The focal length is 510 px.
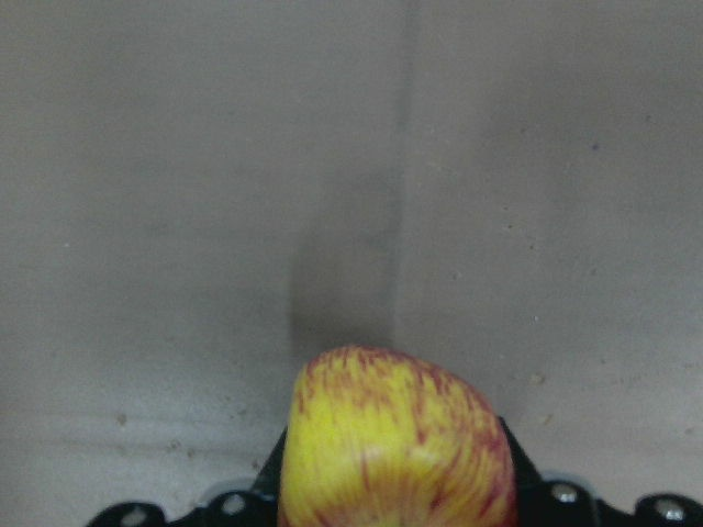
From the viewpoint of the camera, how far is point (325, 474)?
108 millimetres

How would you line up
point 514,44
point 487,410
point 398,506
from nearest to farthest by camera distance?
point 398,506, point 487,410, point 514,44

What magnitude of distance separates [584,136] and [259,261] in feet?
0.36

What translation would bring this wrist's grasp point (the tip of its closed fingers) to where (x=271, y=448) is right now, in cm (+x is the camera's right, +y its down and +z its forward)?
(-3.9, 0.3, 0.9)

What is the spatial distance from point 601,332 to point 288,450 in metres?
0.11

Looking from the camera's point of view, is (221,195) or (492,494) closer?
(492,494)

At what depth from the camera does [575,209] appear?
163 mm

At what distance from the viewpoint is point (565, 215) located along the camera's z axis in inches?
6.42

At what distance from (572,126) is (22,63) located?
0.569 feet

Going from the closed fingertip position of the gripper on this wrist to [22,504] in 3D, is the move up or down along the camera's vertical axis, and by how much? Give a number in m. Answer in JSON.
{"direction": "down", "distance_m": 0.024}

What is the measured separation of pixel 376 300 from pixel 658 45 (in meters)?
0.12

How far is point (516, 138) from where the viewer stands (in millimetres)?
161

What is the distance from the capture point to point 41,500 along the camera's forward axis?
170 mm

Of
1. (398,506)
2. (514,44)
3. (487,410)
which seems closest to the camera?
(398,506)

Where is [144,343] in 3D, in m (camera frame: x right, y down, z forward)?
(-0.068, 0.026, 0.166)

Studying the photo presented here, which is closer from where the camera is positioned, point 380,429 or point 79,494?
point 380,429

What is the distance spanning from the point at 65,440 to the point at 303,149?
0.12 meters

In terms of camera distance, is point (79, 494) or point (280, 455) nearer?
point (280, 455)

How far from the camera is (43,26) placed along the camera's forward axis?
15.7 centimetres

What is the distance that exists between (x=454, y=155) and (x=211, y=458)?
0.13m

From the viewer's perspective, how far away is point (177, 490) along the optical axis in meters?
0.17

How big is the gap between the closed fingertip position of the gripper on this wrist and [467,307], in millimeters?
50

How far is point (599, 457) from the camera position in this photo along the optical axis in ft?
0.56

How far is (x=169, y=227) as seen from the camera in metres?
0.16

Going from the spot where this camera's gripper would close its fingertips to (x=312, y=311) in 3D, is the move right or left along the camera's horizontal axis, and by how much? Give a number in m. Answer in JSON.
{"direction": "left", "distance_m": 0.025}

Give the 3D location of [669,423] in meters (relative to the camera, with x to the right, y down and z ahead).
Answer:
(0.105, 0.053, 0.169)

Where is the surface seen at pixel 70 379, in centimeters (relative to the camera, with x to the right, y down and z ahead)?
(-9.2, 3.8, 16.7)
